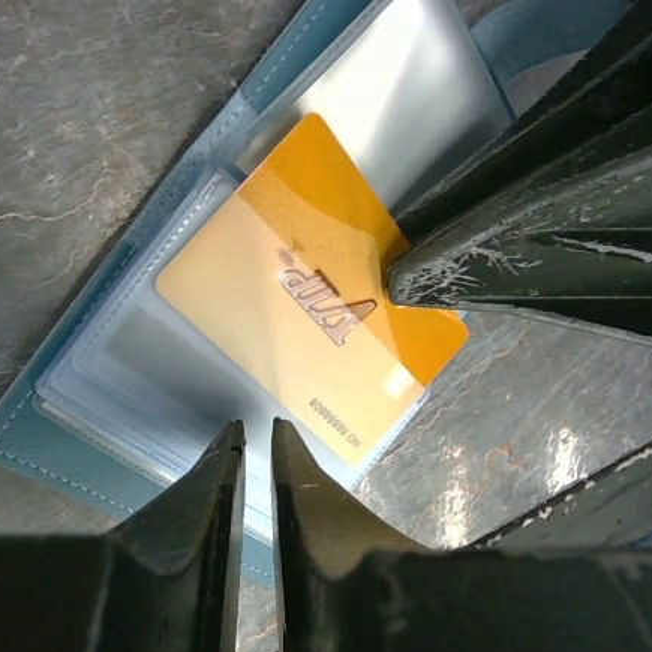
Query: Does the wallet lie closer than 22 cm to the tips of the claw?
Result: yep
Query: Could you tell me how far to the left or right the card is from the fingers (centimeters)? Digits only. Use signs: + is right.
Result: +0.6
Query: Along the tool's pointing axis, how far past the tip is the card (centimeters)? Digits only.
Result: 2.6
